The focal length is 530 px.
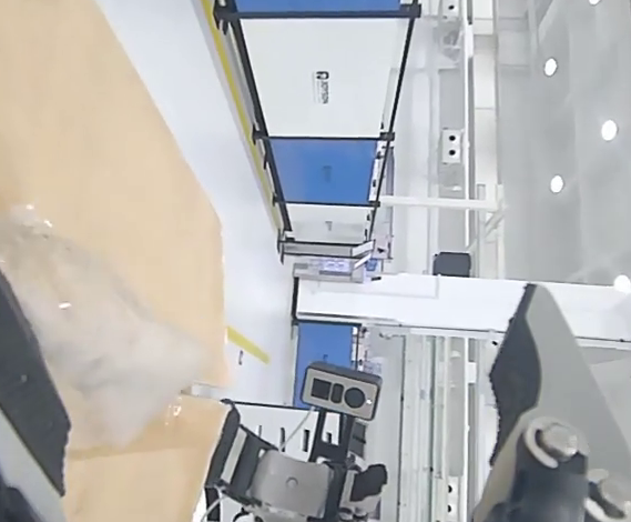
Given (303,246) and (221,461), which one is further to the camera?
(303,246)

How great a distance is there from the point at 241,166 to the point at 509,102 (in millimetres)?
4026

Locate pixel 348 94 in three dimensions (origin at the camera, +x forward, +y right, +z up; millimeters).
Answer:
(3613, 222, 1115)

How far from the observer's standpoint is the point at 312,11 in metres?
2.950

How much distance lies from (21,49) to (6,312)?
0.080 m

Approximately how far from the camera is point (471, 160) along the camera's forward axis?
6518 millimetres

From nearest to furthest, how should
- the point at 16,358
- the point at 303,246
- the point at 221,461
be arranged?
the point at 16,358 < the point at 221,461 < the point at 303,246

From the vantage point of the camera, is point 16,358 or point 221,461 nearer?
point 16,358

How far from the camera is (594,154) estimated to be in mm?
5805

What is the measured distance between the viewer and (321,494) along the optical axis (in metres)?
0.379

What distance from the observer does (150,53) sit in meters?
2.151

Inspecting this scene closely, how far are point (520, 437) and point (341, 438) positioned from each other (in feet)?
1.318

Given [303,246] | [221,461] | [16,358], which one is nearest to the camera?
[16,358]

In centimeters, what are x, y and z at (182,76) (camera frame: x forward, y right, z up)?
(255.3, -65.1, 91.0)

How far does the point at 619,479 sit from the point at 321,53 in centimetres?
341.5

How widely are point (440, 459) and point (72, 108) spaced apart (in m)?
7.482

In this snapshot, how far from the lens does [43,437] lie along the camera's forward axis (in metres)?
0.091

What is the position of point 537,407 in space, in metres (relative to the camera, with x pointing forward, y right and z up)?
(0.091, 0.037, -0.024)

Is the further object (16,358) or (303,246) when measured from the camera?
(303,246)

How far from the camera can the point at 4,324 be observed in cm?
9.8

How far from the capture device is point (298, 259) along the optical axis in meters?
6.188

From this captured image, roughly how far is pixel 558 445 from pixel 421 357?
741.2 cm

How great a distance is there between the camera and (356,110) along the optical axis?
3775 mm
